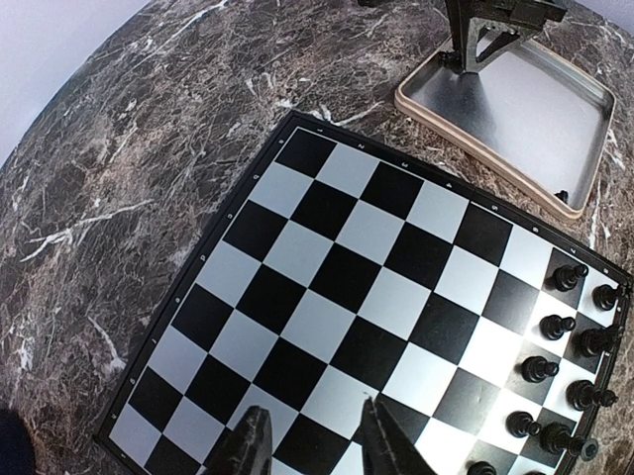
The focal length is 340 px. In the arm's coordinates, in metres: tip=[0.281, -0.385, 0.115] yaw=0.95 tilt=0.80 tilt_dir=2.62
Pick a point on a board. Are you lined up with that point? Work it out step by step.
Board: at (355, 274)
Going straight down, the gripper lands at: (333, 395)
Error right in the image ≈ 0.014 m
Error up in the image ≈ 0.067 m
Image right, in the arm's axes = (cos(yaw), sin(yaw)) = (cos(0.95), sin(0.95)) = (0.582, 0.813)
Image up, in the arm's axes = (-sin(yaw), cos(yaw)) = (-0.813, 0.582)
Move = error right × image right + error up × image up = 0.014 × (0.582, 0.813) + 0.067 × (-0.813, 0.582) = (-0.046, 0.050) m
Goal = tip + move = (0.281, -0.385) + (-0.046, 0.050) = (0.235, -0.335) m
Length of the move = √((-0.046)² + 0.050²) = 0.068 m
Lined up (within 0.02 m)? 0.068 ≥ 0.02, so no
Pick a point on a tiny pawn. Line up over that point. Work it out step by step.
Tiny pawn: at (567, 276)
Going straight down, the gripper lands at: (333, 395)
Error right in the image ≈ 0.146 m
Error up in the image ≈ 0.052 m
Image right, in the arm's axes = (cos(yaw), sin(yaw)) = (cos(0.95), sin(0.95)) = (0.582, 0.813)
Image up, in the arm's axes = (-sin(yaw), cos(yaw)) = (-0.813, 0.582)
Move = error right × image right + error up × image up = 0.146 × (0.582, 0.813) + 0.052 × (-0.813, 0.582) = (0.043, 0.149) m
Goal = tip + move = (0.281, -0.385) + (0.043, 0.149) = (0.324, -0.236) m
Length of the move = √(0.043² + 0.149²) = 0.155 m
Lined up before moving (within 0.02 m)? 0.155 ≥ 0.02, so no
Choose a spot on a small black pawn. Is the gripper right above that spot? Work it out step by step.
Small black pawn: at (553, 326)
Going straight down, the gripper lands at: (333, 395)
Error right in the image ≈ 0.130 m
Error up in the image ≈ 0.024 m
Image right, in the arm's axes = (cos(yaw), sin(yaw)) = (cos(0.95), sin(0.95)) = (0.582, 0.813)
Image up, in the arm's axes = (-sin(yaw), cos(yaw)) = (-0.813, 0.582)
Move = error right × image right + error up × image up = 0.130 × (0.582, 0.813) + 0.024 × (-0.813, 0.582) = (0.056, 0.120) m
Goal = tip + move = (0.281, -0.385) + (0.056, 0.120) = (0.337, -0.265) m
Length of the move = √(0.056² + 0.120²) = 0.132 m
Lined up (within 0.02 m)? 0.132 ≥ 0.02, so no
